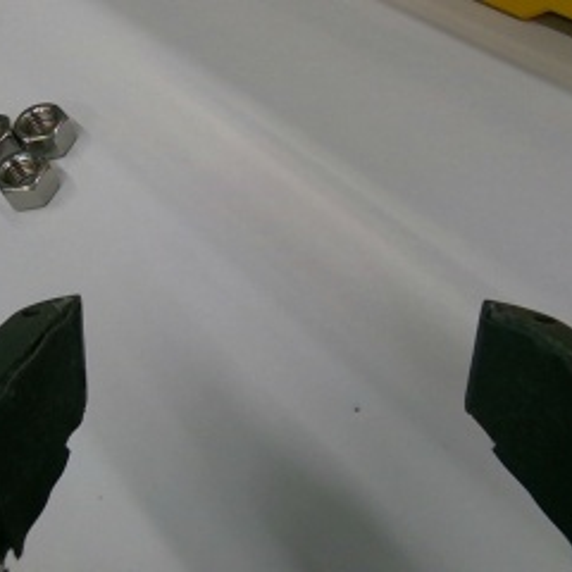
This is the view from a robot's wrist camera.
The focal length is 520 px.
* **depth reading for the small steel nut @ [27, 179] (meters):** 0.207
* **the small steel nut @ [27, 179] width estimate (meters):** 0.025
